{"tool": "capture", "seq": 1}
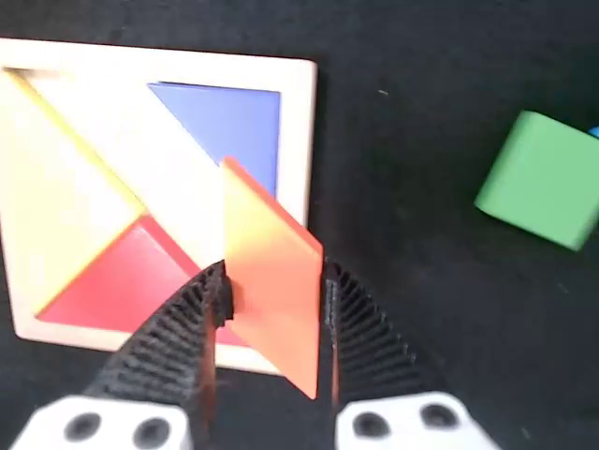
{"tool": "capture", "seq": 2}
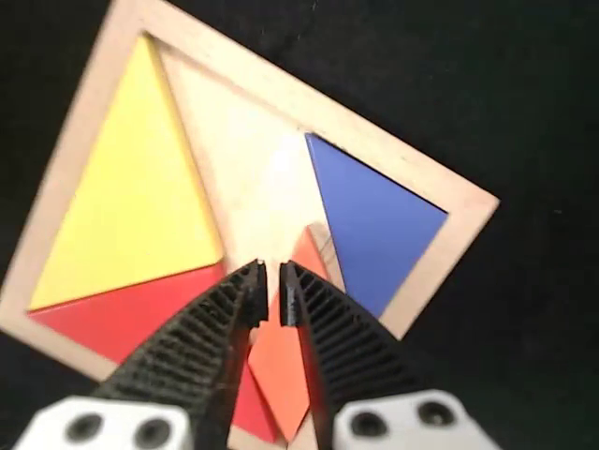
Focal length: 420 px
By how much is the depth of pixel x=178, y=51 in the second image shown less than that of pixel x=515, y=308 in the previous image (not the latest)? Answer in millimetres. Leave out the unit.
42

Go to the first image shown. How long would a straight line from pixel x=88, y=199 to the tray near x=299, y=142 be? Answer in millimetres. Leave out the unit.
84

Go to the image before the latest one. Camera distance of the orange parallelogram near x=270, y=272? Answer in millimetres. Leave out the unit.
123

